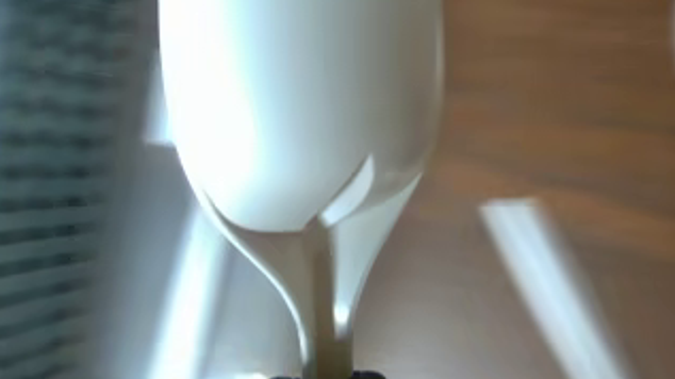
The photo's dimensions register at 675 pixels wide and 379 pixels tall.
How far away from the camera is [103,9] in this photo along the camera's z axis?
0.292 m

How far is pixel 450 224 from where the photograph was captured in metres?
0.281

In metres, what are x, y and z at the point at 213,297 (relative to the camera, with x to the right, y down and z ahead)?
(-0.056, 0.049, 0.312)

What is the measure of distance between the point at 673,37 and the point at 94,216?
251mm

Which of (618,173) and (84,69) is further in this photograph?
(84,69)

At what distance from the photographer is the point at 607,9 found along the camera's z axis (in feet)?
0.852

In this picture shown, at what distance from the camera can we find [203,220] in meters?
0.312

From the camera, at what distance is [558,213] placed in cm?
26.8

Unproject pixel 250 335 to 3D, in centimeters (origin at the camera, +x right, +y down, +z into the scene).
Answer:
(-3.9, 6.5, 30.7)

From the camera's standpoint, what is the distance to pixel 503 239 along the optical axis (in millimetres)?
275

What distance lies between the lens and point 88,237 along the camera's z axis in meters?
0.314

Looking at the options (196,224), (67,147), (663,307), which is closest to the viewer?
(663,307)

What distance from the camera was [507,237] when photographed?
27.4 cm

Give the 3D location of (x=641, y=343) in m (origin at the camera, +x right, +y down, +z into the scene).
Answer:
(0.113, 0.057, 0.261)

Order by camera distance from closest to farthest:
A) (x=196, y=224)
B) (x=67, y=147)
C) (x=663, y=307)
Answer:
1. (x=663, y=307)
2. (x=67, y=147)
3. (x=196, y=224)

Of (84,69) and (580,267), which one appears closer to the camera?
(580,267)

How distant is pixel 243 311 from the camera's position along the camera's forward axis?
0.307 metres

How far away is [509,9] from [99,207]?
0.200m

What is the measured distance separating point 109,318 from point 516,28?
22.7 cm

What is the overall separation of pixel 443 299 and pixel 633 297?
0.071 metres

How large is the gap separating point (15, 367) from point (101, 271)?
0.058 metres

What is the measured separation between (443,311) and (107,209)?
0.528 ft

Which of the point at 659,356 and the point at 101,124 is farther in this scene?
the point at 101,124
